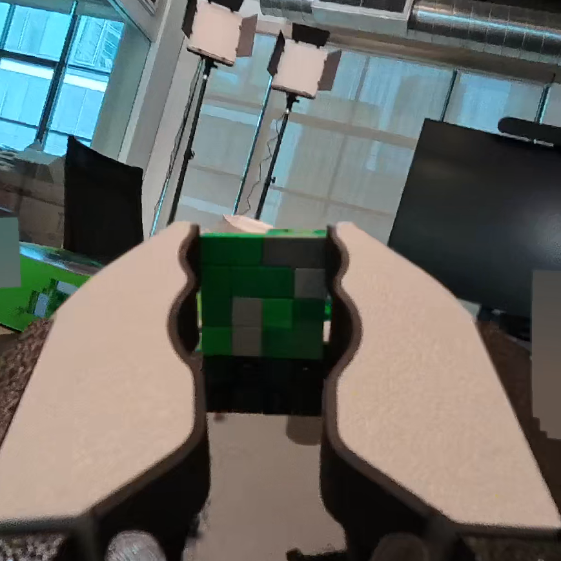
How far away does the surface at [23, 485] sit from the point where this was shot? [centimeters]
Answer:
6.6 centimeters.
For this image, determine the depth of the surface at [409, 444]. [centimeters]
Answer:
7.3 centimeters.
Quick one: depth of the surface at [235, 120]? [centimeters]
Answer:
475.5 centimeters.
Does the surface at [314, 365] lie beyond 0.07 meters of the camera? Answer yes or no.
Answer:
Yes.
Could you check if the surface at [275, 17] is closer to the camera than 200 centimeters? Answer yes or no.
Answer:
No.
